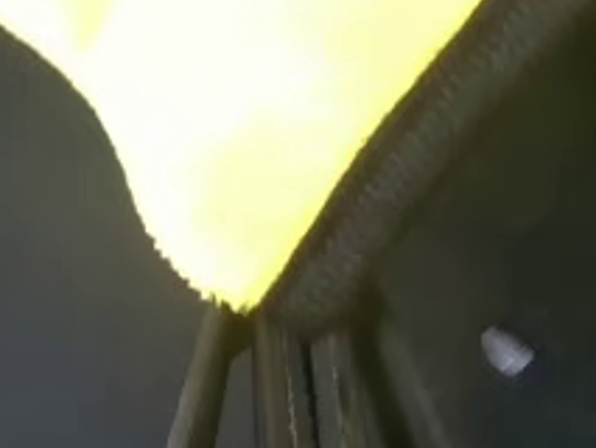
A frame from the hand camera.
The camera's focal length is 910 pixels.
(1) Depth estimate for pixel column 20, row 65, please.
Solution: 0.207 m.
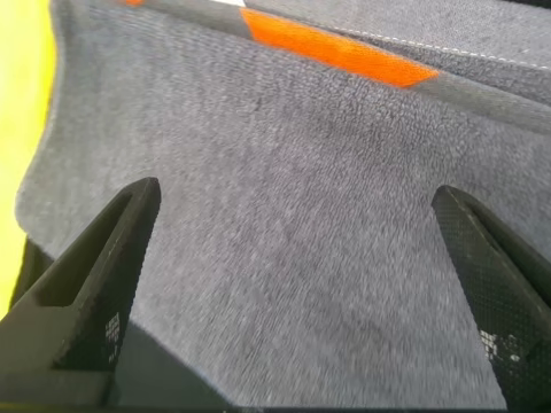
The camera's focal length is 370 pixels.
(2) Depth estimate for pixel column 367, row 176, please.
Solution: 0.159 m.
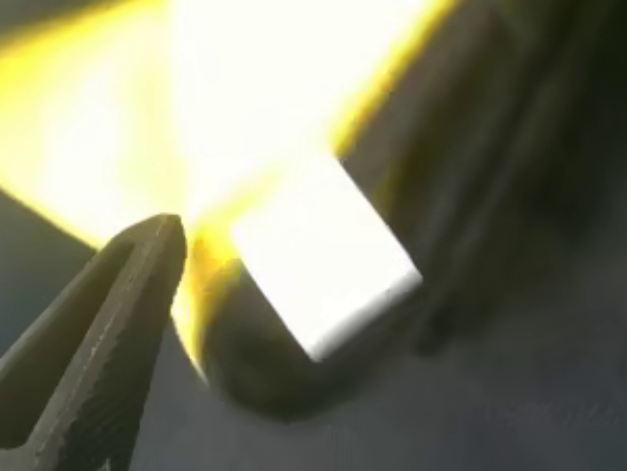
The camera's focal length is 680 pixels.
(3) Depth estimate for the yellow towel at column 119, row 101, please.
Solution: 0.174 m.
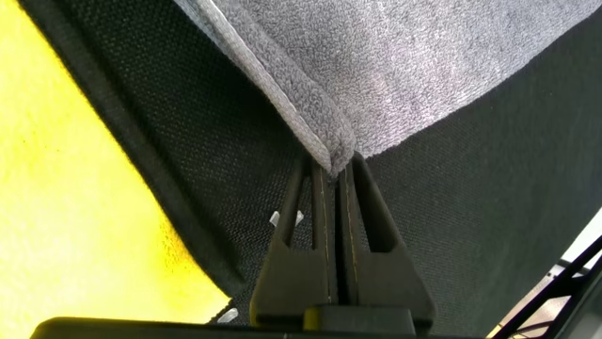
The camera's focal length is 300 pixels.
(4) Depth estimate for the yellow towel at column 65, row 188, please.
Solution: 0.087 m.
